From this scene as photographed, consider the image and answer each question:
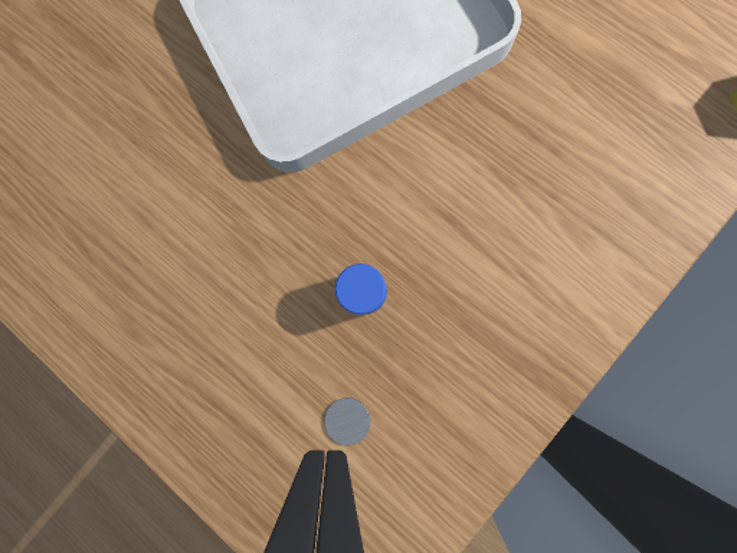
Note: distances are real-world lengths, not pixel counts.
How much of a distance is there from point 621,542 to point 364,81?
56.8cm

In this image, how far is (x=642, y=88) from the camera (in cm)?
23.0

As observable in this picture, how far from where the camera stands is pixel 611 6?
236mm

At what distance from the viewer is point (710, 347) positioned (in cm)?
55.9

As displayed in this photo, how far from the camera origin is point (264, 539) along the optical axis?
0.221 metres

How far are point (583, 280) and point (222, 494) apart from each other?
0.238m

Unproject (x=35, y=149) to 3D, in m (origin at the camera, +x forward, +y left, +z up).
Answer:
(0.254, 0.215, 0.082)

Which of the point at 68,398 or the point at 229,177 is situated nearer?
the point at 229,177

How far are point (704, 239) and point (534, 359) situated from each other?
0.115 m

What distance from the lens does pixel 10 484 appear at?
1097 millimetres

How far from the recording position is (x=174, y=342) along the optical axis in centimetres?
23.5

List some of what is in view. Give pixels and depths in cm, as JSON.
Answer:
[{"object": "tray", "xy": [343, 64], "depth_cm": 24.2}, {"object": "cylinder", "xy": [360, 290], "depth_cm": 20.2}, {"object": "coin", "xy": [347, 421], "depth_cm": 22.2}]

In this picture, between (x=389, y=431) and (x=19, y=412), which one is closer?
(x=389, y=431)

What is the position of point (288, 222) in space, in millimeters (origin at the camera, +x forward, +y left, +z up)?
(237, 48, 32)

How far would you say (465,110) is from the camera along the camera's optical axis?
23.6 centimetres

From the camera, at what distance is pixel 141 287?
240mm

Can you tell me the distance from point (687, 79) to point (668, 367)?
529 millimetres

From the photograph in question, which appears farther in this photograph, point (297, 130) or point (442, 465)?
point (297, 130)
